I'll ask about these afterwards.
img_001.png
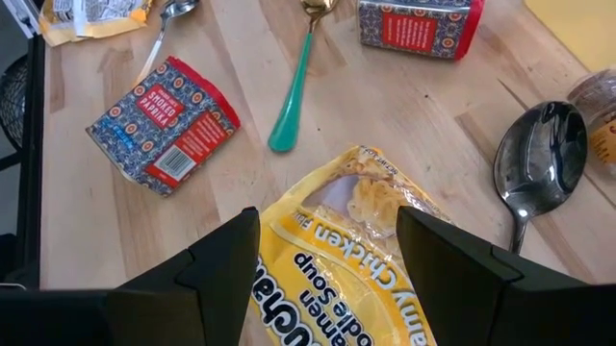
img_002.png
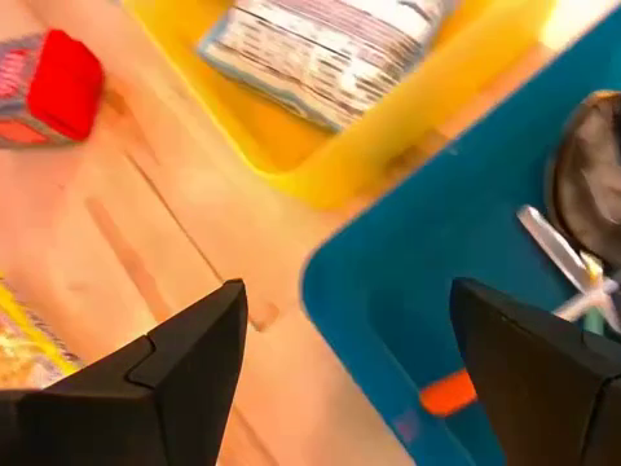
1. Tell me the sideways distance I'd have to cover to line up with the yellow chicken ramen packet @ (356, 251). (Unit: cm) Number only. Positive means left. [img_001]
-1.5
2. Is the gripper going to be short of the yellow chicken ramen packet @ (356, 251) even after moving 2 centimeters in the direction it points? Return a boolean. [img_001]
true
